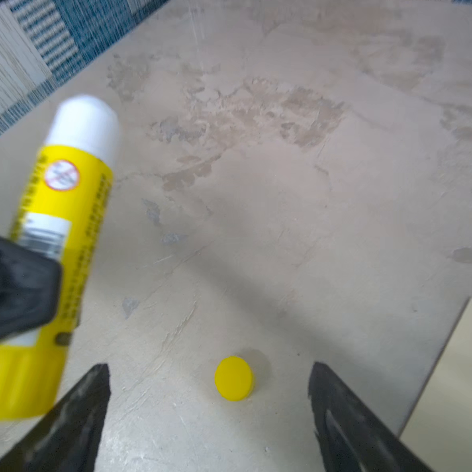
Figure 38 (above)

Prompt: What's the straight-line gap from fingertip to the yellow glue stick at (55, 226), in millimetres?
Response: 70

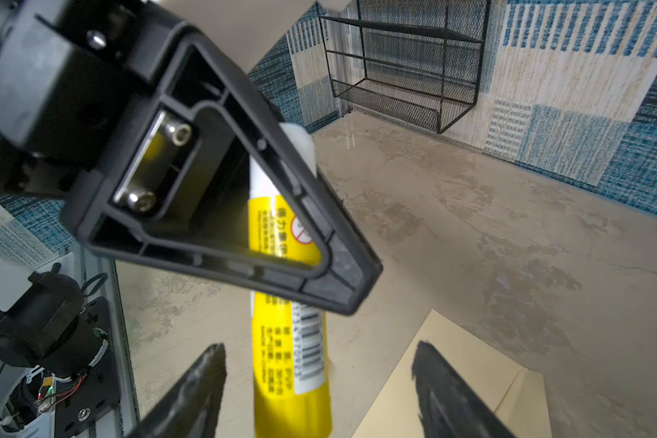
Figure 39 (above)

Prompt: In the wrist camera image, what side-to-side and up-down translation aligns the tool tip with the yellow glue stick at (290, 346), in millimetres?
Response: 8 left, then 17 up

